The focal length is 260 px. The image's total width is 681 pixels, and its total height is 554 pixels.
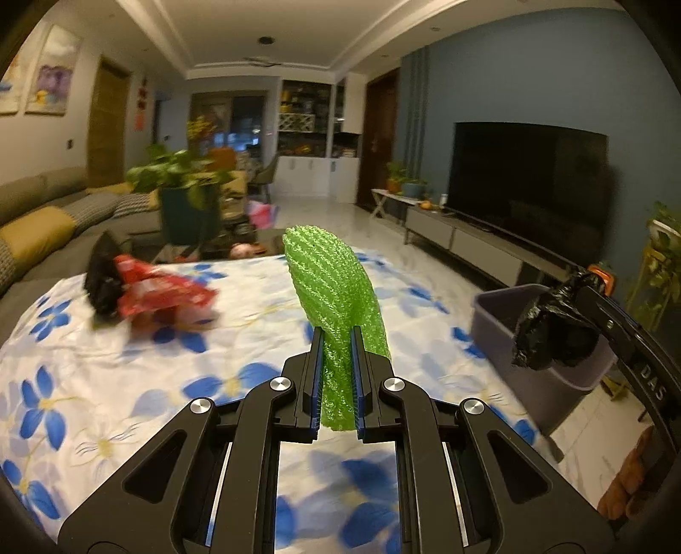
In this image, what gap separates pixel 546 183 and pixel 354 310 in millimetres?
1817

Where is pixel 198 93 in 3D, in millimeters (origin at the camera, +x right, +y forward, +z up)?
(-2656, 3551, 3391)

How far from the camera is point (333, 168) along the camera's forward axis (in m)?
4.73

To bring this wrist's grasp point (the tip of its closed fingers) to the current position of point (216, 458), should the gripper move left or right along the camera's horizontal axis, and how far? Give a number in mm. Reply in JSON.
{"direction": "left", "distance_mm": 36}

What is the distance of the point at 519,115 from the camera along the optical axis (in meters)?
1.36

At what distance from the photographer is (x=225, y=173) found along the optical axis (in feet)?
1.83

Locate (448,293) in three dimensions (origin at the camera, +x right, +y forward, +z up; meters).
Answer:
(0.742, 1.626, -0.148)

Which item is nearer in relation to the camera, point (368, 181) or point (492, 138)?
point (492, 138)

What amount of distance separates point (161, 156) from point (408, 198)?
96.79 inches

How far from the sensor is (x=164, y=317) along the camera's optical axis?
0.28 metres

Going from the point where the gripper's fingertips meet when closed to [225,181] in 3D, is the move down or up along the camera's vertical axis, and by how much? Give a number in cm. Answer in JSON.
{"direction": "up", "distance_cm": 25.4}

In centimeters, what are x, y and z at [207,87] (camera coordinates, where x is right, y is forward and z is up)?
(-246.5, 351.9, 349.1)

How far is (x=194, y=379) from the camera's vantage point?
0.22 metres

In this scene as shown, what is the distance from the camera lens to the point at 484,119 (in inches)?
67.84

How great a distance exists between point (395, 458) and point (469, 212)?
2182 mm

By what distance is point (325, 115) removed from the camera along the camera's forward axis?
174.29 inches

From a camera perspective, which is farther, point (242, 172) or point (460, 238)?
point (242, 172)

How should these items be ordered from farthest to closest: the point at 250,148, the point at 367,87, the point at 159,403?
the point at 250,148, the point at 367,87, the point at 159,403

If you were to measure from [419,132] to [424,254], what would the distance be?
1.56 m

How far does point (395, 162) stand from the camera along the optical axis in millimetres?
3238

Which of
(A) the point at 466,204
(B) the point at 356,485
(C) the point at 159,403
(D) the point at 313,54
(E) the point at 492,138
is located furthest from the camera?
(D) the point at 313,54

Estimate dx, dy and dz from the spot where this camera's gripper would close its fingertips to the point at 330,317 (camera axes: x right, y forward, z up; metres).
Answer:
(-0.003, -0.013, 0.014)

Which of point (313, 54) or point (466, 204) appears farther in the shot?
point (313, 54)

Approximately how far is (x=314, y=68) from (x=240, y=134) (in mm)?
1932

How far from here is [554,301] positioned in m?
0.12

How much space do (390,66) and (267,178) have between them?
2.58m

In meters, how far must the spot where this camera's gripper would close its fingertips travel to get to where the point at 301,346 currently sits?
0.15
